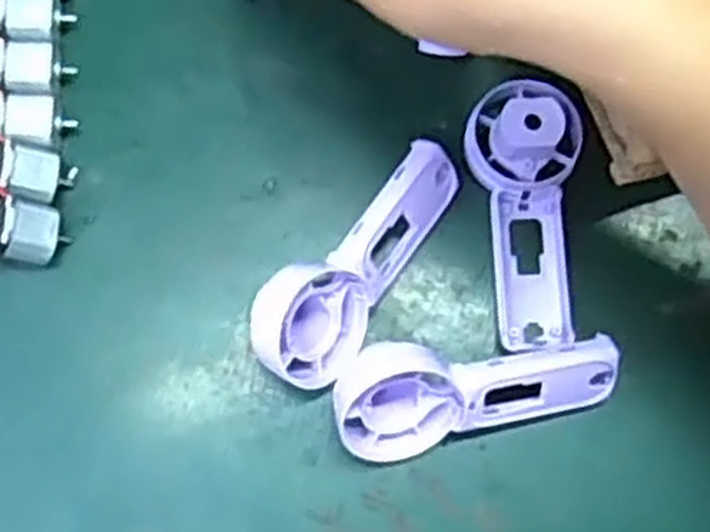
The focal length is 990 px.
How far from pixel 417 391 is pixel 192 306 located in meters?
0.08

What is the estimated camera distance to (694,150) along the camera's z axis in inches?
9.30

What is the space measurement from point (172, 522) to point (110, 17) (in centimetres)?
18.0

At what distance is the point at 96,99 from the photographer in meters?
0.35

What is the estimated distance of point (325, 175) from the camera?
354 mm

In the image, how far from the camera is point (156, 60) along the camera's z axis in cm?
36.1

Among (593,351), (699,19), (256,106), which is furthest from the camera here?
(256,106)

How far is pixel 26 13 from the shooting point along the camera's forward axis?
0.35 m

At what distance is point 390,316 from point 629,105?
0.13 metres

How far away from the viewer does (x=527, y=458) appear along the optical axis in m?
0.33

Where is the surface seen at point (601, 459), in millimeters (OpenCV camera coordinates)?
(82, 64, 330)

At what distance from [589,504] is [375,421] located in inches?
3.01

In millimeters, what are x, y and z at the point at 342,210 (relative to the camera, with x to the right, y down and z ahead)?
(-4, -19, 351)

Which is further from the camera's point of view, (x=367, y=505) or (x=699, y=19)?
(x=367, y=505)

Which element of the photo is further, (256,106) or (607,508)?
(256,106)

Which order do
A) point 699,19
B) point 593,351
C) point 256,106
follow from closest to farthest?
1. point 699,19
2. point 593,351
3. point 256,106

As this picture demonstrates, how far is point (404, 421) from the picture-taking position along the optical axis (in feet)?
1.06

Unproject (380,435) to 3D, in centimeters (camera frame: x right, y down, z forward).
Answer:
(0.8, 5.5, 32.4)

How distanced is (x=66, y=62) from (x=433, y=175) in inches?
5.37

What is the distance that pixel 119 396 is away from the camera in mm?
339

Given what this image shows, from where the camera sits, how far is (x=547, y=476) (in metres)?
0.33

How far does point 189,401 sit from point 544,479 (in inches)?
4.81
